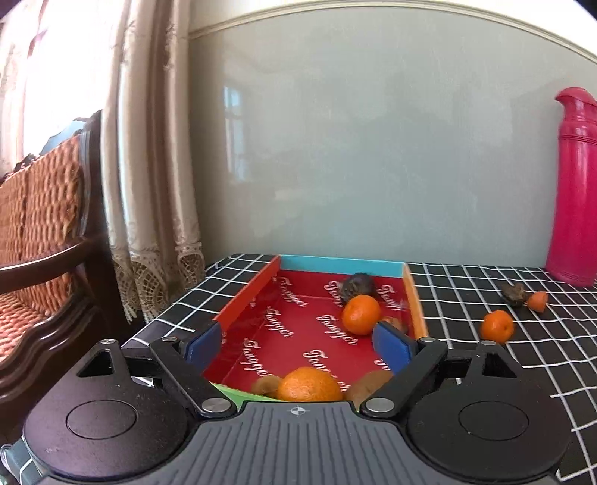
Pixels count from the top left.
Input: What's the as-the-crow-flies distance from the point at column 365, row 239 to the mandarin at column 360, row 314 (centimetres)? Answer in a sentence.
Output: It comes to 29.8 cm.
Input: distance camera the dark fruit at column 358, row 286
In centimetres, please. Answer in a sentence.
Output: It's roughly 33.6 cm from the lens.
Input: The large orange at column 307, row 384 — depth (centimetres)? Answer in a sentence.
Output: The camera is 15.4 cm from the large orange at column 307, row 384.
Input: Camera-to-mandarin at column 360, row 314 range (centimetres)? Tell me briefly.
Output: Somewhere near 27.5 cm.
Input: The point at column 331, row 181 vs the point at column 467, row 448, which is nearer the lens? Answer in a sentence.
Output: The point at column 467, row 448 is nearer.
Input: What's the camera depth reading for the curtain at column 149, row 186 (centimetres)? Tell me briefly.
Output: Looks like 49.7 cm.
Input: For this image, determine the depth of the point at column 287, row 244. In centimetres, please. Tell me briefly.
Output: Approximately 59.9 cm.
